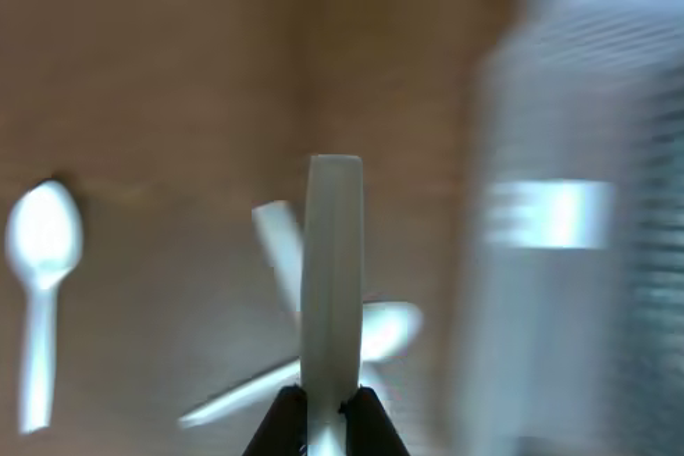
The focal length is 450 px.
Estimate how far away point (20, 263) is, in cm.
29.5
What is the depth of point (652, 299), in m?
0.321
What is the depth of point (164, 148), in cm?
29.5
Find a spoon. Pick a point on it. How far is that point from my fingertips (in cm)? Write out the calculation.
Where the fingertips would meet: pixel (317, 410), depth ~ 9.5 cm
Spoon: pixel (45, 235), depth ~ 28.6 cm
Forward = object depth - fingertip depth = 28.6 - 9.5 = 19.1 cm
Right of the fingertips ~ -17.5 cm
Down from the fingertips ~ -4.3 cm
Straight-line distance = sqrt(forward**2 + right**2 + down**2) = sqrt(19.1**2 + (-17.5)**2 + (-4.3)**2) = 26.3 cm
